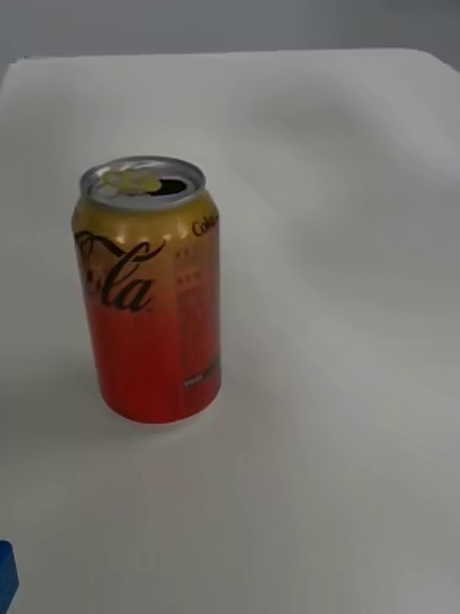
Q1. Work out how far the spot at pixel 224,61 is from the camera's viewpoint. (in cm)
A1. I'd estimate 90.3 centimeters.

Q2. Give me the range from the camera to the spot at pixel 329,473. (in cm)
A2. 29.4 centimeters.

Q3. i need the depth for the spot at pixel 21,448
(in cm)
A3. Estimated at 30.4 centimeters.

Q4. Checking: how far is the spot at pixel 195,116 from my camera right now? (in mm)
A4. I'd estimate 714 millimeters.

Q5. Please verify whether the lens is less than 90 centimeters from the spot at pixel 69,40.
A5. no

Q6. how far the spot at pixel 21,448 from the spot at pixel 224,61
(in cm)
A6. Somewhere around 73.2 centimeters.

